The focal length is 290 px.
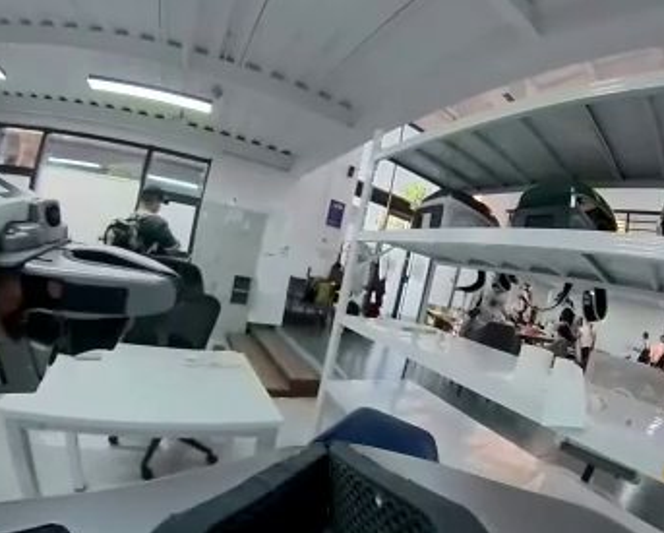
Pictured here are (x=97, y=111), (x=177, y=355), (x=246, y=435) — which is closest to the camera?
(x=246, y=435)

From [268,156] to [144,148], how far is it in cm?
199.9

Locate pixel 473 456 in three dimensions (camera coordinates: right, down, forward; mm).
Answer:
(577, 749, 964)

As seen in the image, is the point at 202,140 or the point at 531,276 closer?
the point at 531,276

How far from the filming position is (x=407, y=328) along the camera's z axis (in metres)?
1.369

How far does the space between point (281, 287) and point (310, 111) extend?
258.1 cm

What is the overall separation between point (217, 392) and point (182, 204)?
4.327m

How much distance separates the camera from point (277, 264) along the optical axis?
4443 mm

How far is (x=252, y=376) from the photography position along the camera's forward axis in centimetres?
109.9

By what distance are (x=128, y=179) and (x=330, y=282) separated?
3.637 meters

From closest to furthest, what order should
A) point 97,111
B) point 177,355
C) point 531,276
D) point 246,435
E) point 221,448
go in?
point 246,435, point 177,355, point 531,276, point 221,448, point 97,111

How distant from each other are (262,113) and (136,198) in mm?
2426

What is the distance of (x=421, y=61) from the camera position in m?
2.020

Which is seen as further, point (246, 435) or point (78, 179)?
point (78, 179)

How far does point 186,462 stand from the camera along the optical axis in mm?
1392

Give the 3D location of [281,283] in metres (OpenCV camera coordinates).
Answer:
(-0.779, 0.264, 4.487)

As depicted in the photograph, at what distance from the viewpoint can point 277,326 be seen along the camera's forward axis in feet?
15.114

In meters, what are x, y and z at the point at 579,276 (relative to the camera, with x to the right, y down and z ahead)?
(1.043, 0.014, 1.025)

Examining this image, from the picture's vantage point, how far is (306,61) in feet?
7.639

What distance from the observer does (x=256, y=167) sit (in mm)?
4670

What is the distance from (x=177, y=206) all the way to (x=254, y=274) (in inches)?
68.47

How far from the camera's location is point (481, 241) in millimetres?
861
